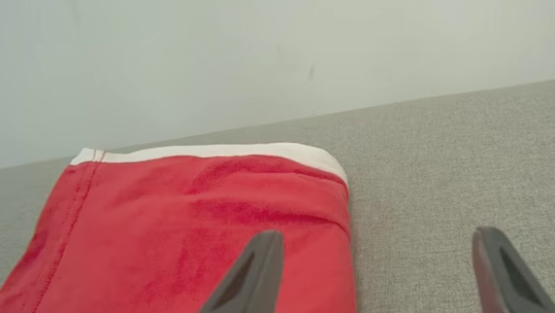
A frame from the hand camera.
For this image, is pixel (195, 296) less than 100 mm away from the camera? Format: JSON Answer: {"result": false}
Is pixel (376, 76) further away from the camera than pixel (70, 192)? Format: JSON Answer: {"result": true}
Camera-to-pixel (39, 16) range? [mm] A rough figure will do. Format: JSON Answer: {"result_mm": 710}
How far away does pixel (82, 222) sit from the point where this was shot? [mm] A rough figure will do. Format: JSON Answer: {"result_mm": 274}
